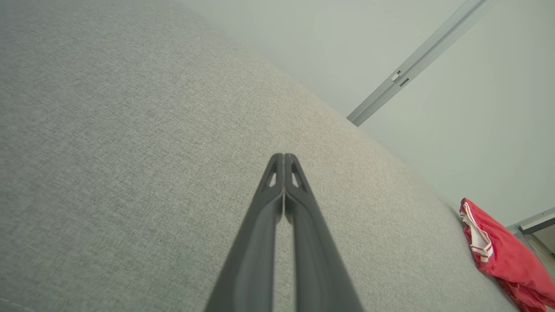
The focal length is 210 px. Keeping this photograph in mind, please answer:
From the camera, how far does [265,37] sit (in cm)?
71.0

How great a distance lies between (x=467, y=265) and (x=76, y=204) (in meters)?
0.550

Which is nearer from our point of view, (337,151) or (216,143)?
(216,143)

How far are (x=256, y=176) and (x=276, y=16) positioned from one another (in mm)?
641

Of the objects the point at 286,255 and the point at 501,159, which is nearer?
the point at 286,255

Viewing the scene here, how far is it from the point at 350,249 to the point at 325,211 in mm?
47

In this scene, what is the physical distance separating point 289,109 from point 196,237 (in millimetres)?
239

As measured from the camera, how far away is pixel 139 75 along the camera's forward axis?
21.8 centimetres

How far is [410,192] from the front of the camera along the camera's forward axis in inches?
16.02

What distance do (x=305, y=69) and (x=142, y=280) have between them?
74.5 centimetres

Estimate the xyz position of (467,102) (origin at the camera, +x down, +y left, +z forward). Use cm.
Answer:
(-16.5, -67.4, 72.2)

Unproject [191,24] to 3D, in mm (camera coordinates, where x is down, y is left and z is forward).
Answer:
(-219, 150, 362)

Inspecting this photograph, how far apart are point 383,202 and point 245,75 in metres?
0.293

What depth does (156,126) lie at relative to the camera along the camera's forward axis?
0.632ft

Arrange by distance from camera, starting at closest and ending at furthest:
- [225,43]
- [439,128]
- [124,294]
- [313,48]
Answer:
[124,294] → [225,43] → [313,48] → [439,128]

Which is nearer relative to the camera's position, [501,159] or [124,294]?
[124,294]

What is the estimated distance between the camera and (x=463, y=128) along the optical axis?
2.547 feet

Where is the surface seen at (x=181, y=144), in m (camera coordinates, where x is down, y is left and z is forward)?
(-0.004, 0.089, 0.194)

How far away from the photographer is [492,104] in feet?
2.309

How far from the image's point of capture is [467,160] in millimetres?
843

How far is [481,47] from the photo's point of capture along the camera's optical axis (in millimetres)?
616

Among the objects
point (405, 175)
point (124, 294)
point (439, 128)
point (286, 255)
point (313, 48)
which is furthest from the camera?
point (439, 128)

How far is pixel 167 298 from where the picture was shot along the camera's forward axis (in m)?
0.134
